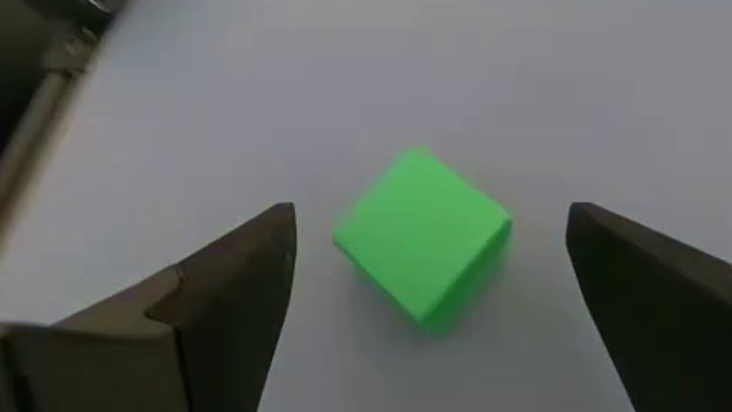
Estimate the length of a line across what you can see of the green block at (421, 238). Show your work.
Physical size ≈ 3.3 cm
Opposite edges: (381, 289), (467, 181)
Size in the image = √((467 - 381)² + (289 - 181)²) = 138 px
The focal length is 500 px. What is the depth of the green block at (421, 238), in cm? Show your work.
Distance from the camera = focal length · physical size / size in the image = 500 · 3.3 / 138 = 12.0 cm
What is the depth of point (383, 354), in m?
0.137
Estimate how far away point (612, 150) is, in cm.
15.3
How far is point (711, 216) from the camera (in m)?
0.138
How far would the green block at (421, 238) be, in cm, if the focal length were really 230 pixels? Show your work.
Distance from the camera = focal length · physical size / size in the image = 230 · 3.3 / 138 = 5.5 cm
